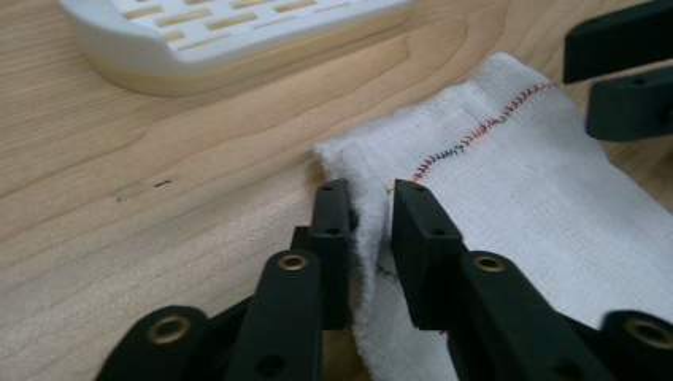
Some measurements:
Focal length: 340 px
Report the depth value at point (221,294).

94 mm

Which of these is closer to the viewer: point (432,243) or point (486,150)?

Point (432,243)

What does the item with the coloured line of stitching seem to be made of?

Woven fabric

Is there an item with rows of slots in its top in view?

Yes, there is an item with rows of slots in its top.

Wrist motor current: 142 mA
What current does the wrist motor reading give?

142 mA

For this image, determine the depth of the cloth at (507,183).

113 mm

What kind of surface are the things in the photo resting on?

They are resting on a light-coloured surface with a wood grain.

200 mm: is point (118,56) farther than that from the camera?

No

